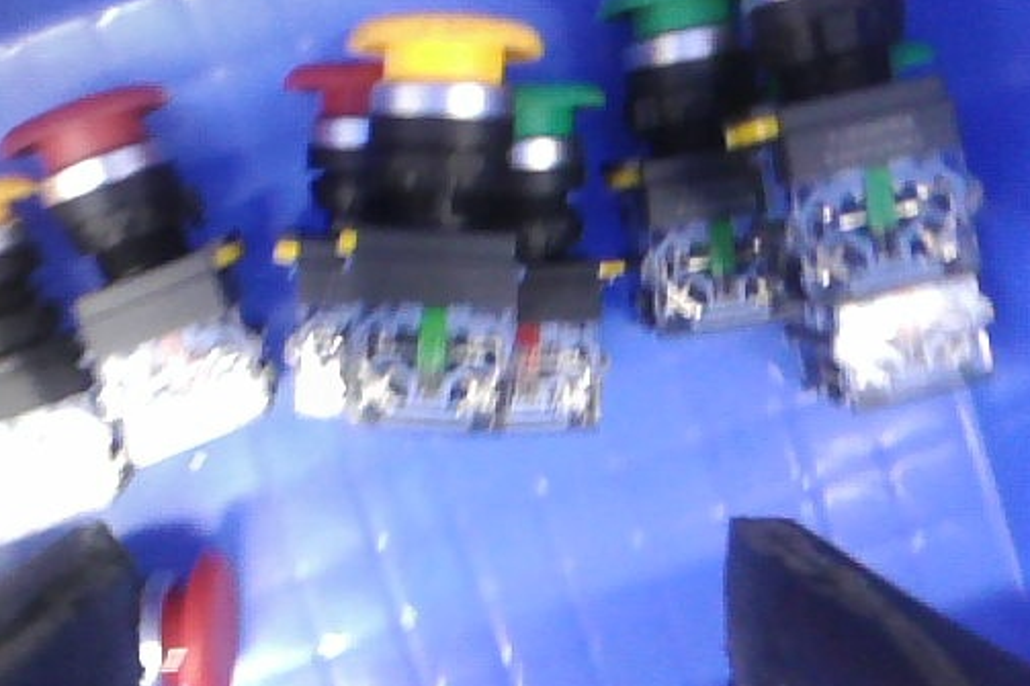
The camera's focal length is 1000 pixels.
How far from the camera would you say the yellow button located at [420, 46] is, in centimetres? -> 19.3
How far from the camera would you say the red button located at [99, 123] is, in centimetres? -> 21.3
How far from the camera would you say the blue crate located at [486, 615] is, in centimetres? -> 26.4
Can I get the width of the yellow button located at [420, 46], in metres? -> 0.012
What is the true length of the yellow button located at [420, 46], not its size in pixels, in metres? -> 0.037
